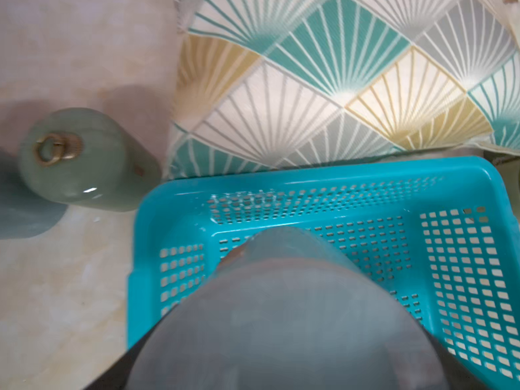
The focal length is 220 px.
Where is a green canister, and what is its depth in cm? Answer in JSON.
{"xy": [85, 165], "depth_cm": 18.3}
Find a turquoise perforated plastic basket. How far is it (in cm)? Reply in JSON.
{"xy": [421, 220], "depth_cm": 31.1}
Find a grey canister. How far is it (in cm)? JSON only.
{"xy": [23, 212], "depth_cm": 20.4}
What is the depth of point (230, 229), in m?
0.27
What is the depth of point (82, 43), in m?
0.29
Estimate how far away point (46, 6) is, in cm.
29.2
